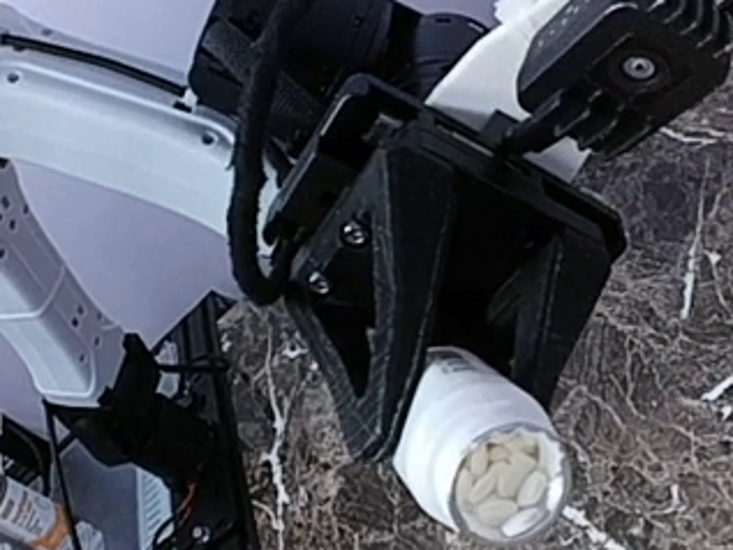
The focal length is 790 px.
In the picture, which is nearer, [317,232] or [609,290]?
[317,232]

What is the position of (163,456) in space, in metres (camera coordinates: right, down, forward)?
(-0.162, 0.144, 0.606)

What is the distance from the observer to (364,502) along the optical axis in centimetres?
50.1

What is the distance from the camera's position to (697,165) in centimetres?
47.2

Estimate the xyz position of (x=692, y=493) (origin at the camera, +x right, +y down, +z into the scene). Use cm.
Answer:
(15.9, 10.6, 35.4)

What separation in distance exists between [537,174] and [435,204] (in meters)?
0.05

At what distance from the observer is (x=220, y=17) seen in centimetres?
27.0

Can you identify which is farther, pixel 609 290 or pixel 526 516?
pixel 609 290

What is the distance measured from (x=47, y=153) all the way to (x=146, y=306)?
49.5 cm

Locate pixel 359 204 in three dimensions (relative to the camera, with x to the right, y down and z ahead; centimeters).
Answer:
(-0.2, -1.9, 21.0)

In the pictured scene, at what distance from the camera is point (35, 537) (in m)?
0.70

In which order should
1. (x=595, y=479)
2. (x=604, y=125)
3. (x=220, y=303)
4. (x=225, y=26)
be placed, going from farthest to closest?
1. (x=220, y=303)
2. (x=595, y=479)
3. (x=225, y=26)
4. (x=604, y=125)

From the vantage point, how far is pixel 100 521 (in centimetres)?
70.2

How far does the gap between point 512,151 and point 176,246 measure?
61.2cm

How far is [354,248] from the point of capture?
216 millimetres

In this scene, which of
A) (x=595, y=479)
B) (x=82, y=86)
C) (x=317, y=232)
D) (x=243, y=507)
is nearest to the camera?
(x=317, y=232)

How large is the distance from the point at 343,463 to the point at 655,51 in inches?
16.46

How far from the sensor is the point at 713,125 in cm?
48.1

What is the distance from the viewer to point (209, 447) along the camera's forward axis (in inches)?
25.02

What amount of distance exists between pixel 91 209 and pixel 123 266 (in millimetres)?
74

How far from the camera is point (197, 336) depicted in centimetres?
78.9

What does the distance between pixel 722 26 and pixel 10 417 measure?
845 millimetres

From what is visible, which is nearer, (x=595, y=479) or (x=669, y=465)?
(x=669, y=465)
